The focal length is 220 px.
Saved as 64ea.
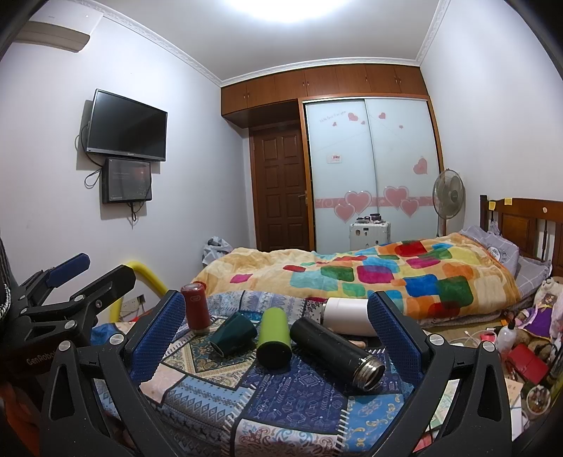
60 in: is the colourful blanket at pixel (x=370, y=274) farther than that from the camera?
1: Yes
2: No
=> 2
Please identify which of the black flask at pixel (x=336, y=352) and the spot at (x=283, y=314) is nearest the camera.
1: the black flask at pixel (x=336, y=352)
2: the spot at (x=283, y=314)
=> 1
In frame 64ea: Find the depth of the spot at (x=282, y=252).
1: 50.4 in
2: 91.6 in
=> 1
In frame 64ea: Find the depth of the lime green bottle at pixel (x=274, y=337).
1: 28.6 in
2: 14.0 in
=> 2
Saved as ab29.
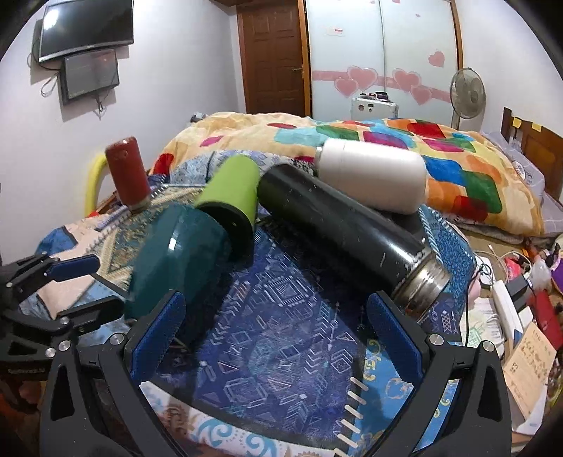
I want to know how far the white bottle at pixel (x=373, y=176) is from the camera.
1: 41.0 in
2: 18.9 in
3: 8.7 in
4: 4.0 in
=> 3
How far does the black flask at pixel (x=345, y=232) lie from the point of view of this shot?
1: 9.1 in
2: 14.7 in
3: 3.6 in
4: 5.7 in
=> 4
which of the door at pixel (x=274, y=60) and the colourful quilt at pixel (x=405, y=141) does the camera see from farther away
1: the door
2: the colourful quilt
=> 1
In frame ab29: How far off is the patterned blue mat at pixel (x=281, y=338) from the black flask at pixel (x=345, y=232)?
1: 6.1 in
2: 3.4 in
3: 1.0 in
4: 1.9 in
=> 2
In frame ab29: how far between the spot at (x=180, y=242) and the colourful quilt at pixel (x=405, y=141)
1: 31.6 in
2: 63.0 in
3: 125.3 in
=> 1
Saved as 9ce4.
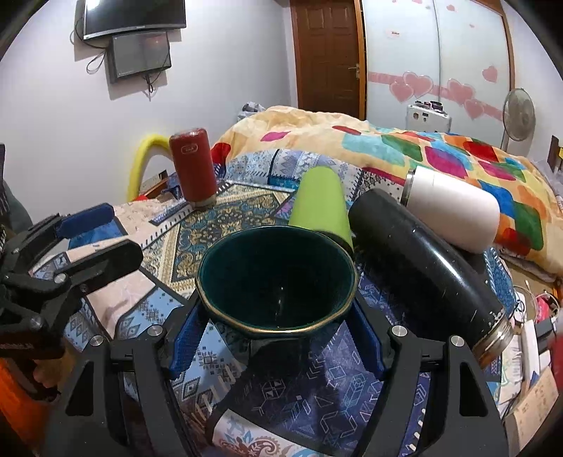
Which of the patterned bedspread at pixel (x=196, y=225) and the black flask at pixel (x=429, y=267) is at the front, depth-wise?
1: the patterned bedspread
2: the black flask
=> 2
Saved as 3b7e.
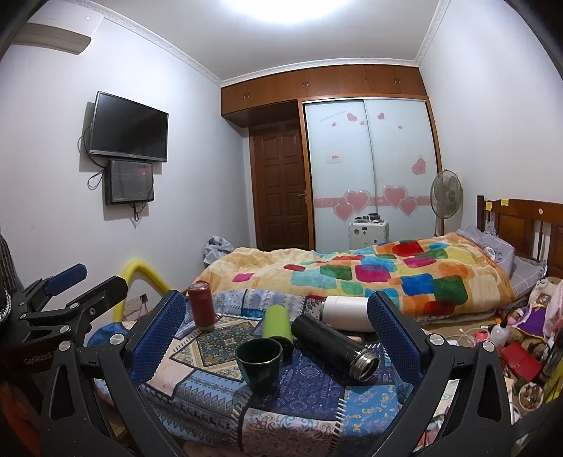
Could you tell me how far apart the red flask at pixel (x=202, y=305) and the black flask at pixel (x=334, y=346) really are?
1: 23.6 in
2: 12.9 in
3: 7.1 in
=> 2
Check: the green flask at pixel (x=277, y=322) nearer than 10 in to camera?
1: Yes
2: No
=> 2
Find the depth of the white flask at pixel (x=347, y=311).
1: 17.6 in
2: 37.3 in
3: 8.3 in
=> 1
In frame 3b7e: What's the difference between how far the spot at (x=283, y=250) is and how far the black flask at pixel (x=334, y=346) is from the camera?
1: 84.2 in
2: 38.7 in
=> 2
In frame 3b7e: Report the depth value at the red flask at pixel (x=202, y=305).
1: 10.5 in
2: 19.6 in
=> 2
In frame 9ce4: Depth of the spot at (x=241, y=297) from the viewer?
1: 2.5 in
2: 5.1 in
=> 2
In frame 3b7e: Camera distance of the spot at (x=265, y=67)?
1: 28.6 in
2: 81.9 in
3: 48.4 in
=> 2
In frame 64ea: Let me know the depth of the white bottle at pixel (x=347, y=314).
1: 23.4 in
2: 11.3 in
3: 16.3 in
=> 3
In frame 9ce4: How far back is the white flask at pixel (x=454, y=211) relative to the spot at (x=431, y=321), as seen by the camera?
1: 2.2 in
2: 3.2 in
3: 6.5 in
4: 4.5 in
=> 1
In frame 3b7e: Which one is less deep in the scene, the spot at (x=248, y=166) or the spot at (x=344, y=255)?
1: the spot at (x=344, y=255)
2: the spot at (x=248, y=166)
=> 1
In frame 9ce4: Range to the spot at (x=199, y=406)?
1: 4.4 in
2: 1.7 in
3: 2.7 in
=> 1
